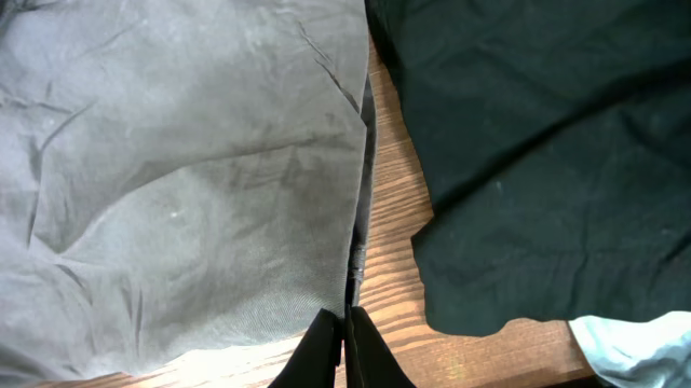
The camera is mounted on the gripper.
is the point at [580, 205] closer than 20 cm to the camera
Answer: Nope
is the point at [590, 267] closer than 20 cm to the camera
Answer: Nope
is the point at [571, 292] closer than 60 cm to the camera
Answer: Yep
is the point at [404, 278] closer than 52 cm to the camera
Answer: Yep
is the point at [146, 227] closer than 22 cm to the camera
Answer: Nope
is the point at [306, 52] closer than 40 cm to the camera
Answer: Yep
